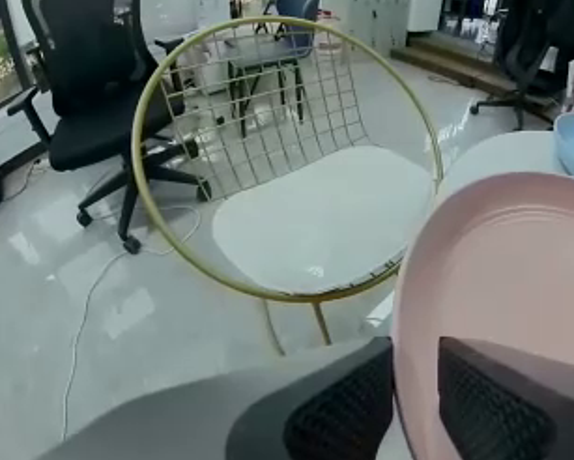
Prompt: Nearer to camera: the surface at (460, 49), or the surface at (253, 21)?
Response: surface at (253, 21)

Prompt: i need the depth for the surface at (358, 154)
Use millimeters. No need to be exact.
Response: 588

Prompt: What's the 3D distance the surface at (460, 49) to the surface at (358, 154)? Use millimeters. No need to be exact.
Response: 2661

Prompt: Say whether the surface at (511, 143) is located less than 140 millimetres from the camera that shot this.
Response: No.

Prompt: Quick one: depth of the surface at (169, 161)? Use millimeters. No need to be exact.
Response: 1474

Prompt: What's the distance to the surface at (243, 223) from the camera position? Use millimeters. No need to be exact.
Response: 495

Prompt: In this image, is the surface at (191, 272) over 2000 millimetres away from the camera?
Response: No.

